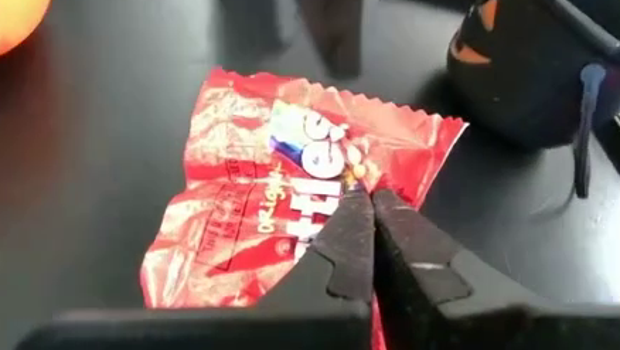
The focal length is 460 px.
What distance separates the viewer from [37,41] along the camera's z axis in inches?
11.76

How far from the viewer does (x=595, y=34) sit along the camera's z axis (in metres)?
0.303

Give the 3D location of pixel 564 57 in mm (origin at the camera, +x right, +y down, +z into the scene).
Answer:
(186, -86, 326)

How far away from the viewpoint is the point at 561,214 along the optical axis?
396 mm

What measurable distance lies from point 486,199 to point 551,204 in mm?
73

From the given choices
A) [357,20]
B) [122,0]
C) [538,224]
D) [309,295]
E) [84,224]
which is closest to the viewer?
[309,295]

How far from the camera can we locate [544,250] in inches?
14.32

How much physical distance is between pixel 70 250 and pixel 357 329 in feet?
0.780

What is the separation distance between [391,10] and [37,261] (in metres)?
0.402

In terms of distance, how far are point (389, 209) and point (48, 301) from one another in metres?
0.195

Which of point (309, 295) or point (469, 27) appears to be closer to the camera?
point (309, 295)

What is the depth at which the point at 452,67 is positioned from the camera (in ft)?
1.371

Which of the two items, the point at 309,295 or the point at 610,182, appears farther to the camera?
the point at 610,182

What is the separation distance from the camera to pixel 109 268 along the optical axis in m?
0.239

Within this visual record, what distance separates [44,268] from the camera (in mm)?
229

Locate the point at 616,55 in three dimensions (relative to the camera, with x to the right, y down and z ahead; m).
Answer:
(0.212, -0.082, 0.306)

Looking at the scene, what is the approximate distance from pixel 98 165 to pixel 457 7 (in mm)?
453

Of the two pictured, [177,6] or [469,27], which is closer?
[177,6]

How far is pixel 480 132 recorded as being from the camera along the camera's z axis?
0.419 meters

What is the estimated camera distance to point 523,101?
14.50 inches

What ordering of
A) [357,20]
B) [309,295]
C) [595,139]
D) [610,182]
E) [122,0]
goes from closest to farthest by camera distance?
[309,295] < [357,20] < [122,0] < [610,182] < [595,139]

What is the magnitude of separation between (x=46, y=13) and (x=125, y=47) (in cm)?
5.7

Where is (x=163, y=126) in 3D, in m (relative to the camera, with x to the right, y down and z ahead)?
(-0.094, -0.031, 0.298)
